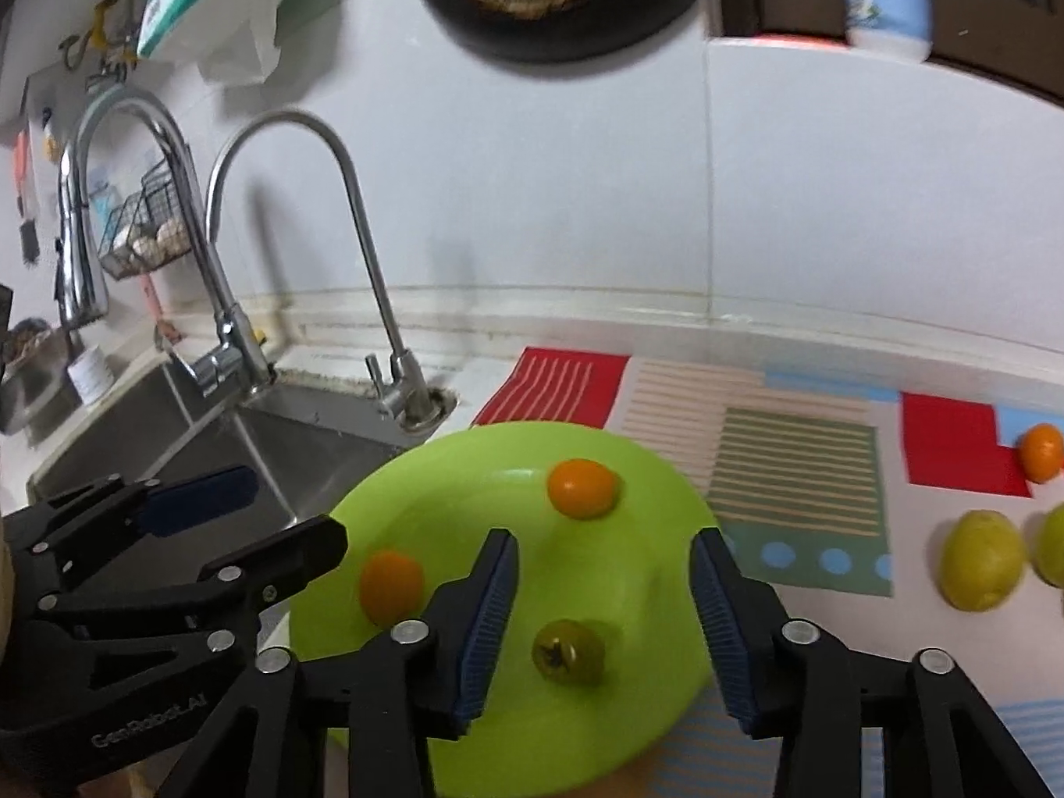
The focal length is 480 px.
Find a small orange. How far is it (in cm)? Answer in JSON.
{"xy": [581, 485], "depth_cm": 24.8}
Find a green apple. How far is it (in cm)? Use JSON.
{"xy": [984, 551], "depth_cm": 16.2}
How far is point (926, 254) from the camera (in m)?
0.263
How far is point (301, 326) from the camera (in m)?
0.498
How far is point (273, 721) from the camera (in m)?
0.047
